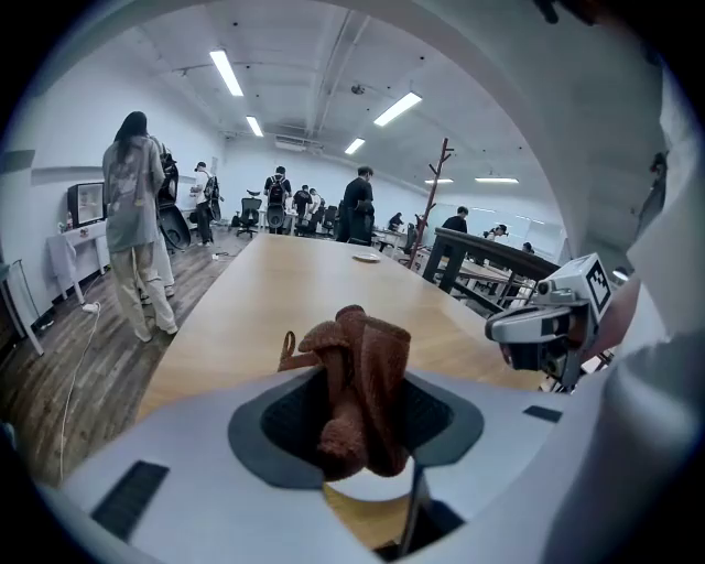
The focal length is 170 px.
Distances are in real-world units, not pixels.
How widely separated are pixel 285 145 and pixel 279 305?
17.334 feet

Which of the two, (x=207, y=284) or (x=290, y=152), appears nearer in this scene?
(x=207, y=284)

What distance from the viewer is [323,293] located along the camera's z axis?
0.407m

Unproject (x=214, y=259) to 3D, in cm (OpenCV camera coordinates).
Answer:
(-221.6, -37.9, 220.7)

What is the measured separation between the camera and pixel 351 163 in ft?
13.976

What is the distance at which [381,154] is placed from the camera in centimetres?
408.0

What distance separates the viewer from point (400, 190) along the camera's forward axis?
4691mm

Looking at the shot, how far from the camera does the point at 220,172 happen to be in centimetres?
334.5

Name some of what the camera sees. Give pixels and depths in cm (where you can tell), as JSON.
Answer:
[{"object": "plate", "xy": [369, 487]}, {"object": "cloth", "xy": [359, 379], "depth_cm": 9.3}]

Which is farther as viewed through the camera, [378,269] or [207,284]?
[207,284]

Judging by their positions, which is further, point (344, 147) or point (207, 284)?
point (344, 147)

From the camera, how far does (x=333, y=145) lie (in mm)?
3917

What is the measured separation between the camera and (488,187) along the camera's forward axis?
129.14 inches

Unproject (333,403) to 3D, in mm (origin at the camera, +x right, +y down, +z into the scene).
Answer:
(-12, 80, 95)

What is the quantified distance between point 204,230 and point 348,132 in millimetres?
4031

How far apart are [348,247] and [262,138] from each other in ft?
16.507

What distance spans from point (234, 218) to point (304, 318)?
475.3 centimetres

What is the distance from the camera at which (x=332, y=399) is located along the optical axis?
3.79 inches
